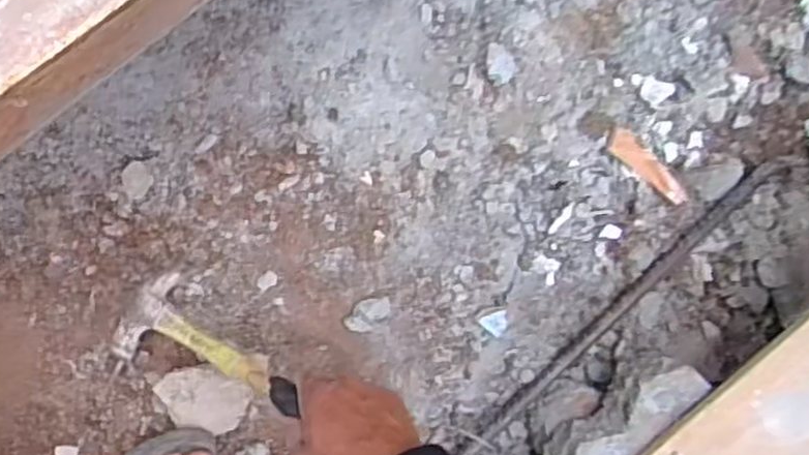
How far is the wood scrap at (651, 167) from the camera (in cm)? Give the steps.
Endpoints: (610, 134), (685, 203)
Physical size ≈ 12.1 cm
Apparent size = sqrt((685 - 610)^2 + (203 - 134)^2) = 102 px
Focal length ≈ 800 px
Distance = focal length * physical size / apparent size = 800 * 12.1 / 102 = 94.9 cm
